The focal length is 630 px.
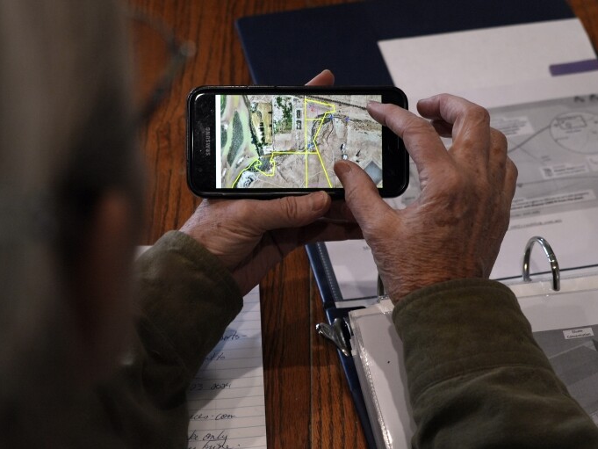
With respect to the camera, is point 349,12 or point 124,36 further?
point 349,12

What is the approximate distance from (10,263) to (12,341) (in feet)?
0.12

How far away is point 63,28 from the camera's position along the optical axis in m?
0.27

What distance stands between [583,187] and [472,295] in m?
0.38

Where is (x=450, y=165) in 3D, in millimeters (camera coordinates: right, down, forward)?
(127, -50, 532)

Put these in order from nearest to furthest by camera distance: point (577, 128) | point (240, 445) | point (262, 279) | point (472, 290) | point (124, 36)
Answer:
1. point (124, 36)
2. point (472, 290)
3. point (240, 445)
4. point (262, 279)
5. point (577, 128)

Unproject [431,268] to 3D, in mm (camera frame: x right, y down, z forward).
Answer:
(106, 35, 506)

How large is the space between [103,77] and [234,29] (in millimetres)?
687

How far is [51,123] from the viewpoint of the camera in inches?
10.6

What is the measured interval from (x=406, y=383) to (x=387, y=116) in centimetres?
24

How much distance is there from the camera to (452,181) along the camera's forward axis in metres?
0.52

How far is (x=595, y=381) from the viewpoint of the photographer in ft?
1.81

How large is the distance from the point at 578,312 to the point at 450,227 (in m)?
0.18

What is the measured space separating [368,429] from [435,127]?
306 mm

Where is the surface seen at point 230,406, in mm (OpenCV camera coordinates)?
(-65, 173, 599)

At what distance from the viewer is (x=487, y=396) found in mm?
432

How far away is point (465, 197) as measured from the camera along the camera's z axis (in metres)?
0.53

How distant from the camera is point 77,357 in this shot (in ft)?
1.05

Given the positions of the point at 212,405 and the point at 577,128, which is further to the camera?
the point at 577,128

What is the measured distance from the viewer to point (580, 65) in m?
0.90

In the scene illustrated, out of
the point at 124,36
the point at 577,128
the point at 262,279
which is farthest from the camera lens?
the point at 577,128

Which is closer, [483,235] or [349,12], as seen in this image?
[483,235]

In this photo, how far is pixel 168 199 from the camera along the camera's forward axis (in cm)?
77
